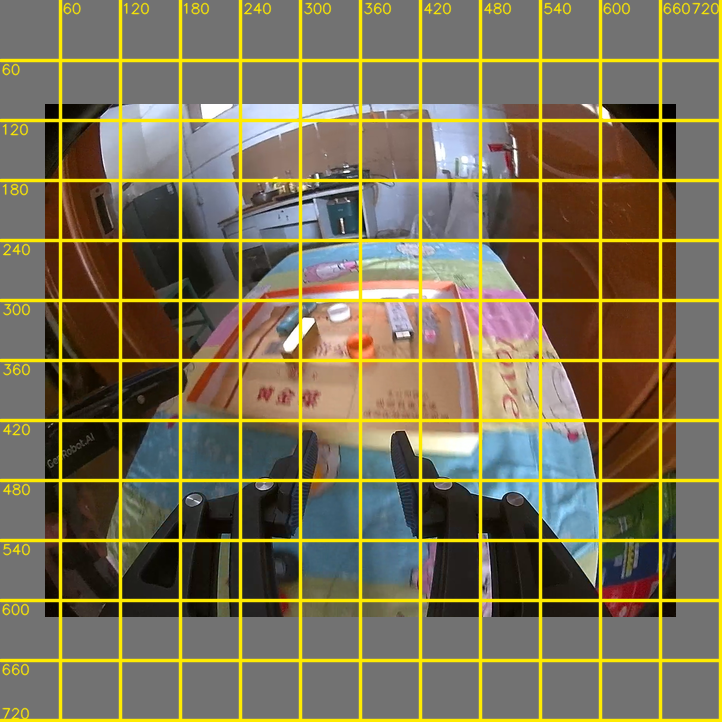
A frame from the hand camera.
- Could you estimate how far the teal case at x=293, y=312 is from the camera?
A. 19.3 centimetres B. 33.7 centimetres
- B. 33.7 centimetres
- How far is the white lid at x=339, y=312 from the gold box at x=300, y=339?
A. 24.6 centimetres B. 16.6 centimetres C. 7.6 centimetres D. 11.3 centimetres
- C. 7.6 centimetres
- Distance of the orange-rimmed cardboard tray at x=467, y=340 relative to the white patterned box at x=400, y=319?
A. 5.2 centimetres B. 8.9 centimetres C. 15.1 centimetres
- B. 8.9 centimetres
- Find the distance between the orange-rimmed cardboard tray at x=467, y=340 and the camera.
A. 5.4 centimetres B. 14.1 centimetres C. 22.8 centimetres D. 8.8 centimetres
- C. 22.8 centimetres
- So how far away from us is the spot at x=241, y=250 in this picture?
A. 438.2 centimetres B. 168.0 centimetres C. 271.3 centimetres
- B. 168.0 centimetres
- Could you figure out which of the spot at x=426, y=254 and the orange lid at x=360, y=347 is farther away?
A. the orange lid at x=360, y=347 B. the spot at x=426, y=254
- B. the spot at x=426, y=254
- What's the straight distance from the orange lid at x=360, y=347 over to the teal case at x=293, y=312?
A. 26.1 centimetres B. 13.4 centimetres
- B. 13.4 centimetres
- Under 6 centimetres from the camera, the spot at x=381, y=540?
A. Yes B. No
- B. No
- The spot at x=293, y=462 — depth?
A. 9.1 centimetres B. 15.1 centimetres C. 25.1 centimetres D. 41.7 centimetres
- A. 9.1 centimetres
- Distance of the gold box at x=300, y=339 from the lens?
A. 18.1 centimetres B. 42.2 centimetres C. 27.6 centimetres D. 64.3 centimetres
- C. 27.6 centimetres
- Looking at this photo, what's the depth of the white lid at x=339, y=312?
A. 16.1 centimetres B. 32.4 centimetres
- B. 32.4 centimetres
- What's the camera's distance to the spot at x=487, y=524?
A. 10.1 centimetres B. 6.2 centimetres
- B. 6.2 centimetres
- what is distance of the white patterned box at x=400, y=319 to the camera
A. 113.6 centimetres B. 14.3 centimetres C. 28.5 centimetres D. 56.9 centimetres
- C. 28.5 centimetres
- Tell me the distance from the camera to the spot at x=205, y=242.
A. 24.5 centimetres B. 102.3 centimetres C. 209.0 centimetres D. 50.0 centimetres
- C. 209.0 centimetres
